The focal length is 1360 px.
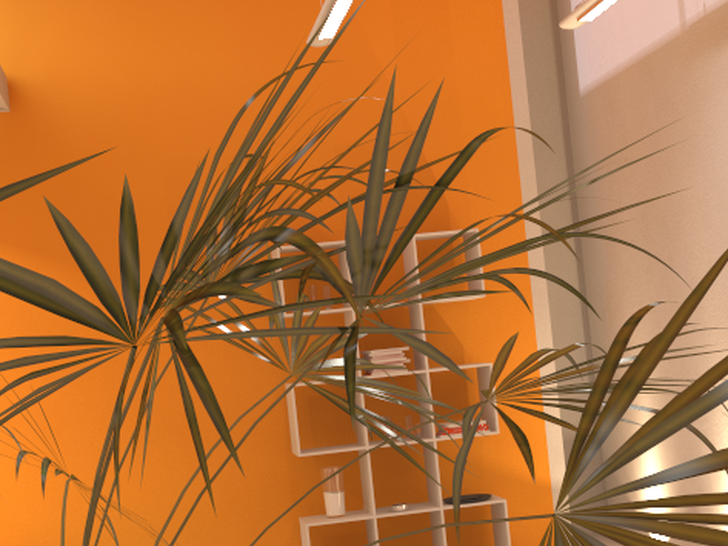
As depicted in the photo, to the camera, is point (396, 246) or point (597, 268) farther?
point (597, 268)

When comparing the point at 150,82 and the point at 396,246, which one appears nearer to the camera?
the point at 396,246

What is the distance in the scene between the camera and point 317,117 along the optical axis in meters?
8.26

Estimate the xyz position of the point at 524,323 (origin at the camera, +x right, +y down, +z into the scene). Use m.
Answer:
(0.98, 0.31, 8.36)

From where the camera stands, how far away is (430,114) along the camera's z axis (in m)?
2.07

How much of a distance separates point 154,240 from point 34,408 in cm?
120

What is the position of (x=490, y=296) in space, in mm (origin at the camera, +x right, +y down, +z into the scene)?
(771, 143, 8338)

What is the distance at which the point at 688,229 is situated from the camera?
701cm

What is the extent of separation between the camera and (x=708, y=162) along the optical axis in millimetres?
6705

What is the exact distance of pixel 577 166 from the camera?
8.70m

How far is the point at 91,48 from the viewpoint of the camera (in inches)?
318

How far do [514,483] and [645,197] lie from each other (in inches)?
76.9

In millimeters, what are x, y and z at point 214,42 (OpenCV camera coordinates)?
(-883, -1361, 8193)

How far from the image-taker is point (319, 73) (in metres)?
8.27

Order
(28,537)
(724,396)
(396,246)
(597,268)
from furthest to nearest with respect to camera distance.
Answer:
1. (597,268)
2. (28,537)
3. (396,246)
4. (724,396)

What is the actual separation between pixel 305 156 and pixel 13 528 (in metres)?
2.78

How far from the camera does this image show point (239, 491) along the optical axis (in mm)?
8034

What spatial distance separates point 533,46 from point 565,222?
3.81 ft

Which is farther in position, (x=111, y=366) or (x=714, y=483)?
(x=111, y=366)

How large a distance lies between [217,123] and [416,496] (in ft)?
8.28

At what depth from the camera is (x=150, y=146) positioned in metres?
8.09

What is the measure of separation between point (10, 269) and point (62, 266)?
641 cm

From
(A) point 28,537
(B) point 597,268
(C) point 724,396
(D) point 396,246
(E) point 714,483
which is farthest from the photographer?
(B) point 597,268
